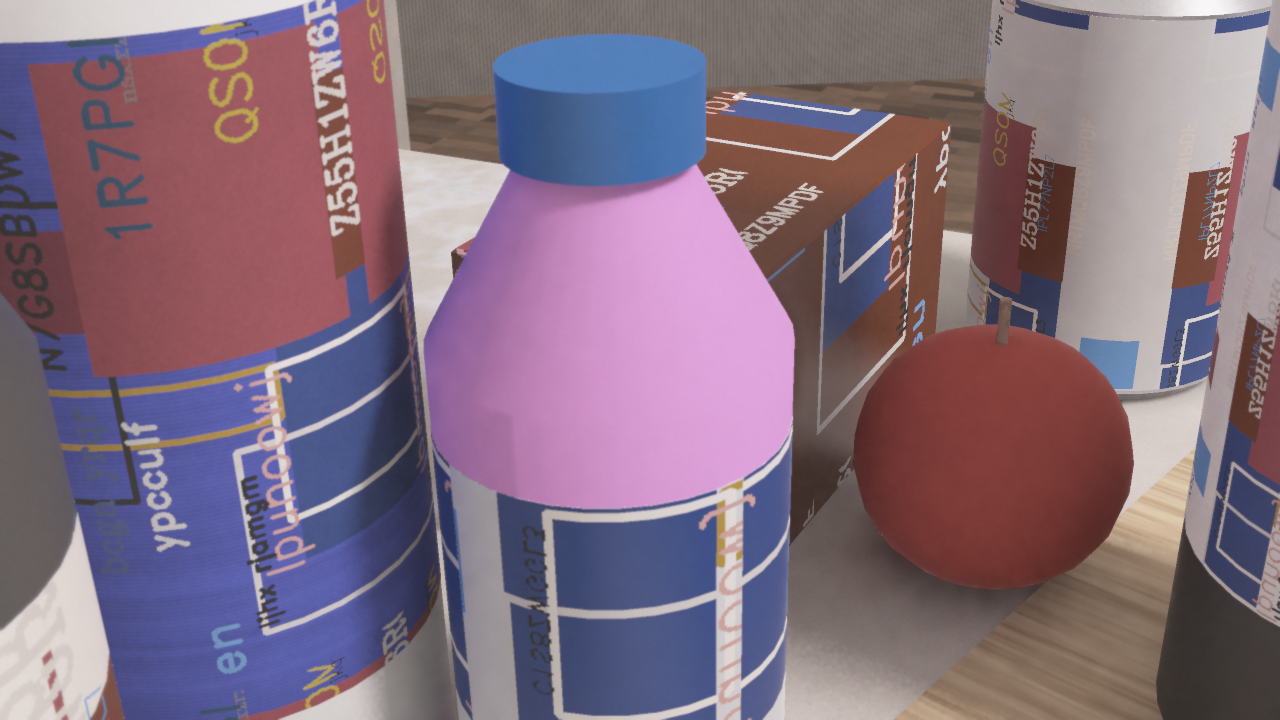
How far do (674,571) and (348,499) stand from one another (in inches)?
2.07

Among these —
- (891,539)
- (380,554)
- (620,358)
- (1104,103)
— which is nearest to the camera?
(620,358)

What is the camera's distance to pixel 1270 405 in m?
0.242

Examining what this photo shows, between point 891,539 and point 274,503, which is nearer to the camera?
point 274,503

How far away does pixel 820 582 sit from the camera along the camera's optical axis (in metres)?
0.334

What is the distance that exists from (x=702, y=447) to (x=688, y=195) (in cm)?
3.6

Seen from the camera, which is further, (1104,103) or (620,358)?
(1104,103)

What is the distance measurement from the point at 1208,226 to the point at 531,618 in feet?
0.782

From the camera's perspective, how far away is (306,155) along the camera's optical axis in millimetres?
205

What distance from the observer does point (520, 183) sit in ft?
0.692

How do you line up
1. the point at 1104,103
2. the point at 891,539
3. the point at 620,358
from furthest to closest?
1. the point at 1104,103
2. the point at 891,539
3. the point at 620,358

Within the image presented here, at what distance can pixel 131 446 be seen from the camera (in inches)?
8.23

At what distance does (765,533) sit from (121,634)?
0.322ft

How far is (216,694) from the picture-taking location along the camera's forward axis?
0.230m

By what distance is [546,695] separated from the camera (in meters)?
0.228

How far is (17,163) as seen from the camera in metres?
0.190

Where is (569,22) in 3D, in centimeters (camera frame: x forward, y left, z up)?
(368.7, 17.5, 83.6)

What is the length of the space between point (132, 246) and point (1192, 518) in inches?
7.47

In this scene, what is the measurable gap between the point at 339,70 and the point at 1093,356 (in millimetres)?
253

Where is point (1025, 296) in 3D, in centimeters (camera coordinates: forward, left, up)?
(40.1, -10.4, 1.7)

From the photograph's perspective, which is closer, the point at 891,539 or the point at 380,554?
the point at 380,554

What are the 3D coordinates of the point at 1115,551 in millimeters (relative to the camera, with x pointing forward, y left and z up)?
(341, -109, -44)

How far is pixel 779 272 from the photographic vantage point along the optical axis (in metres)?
0.305
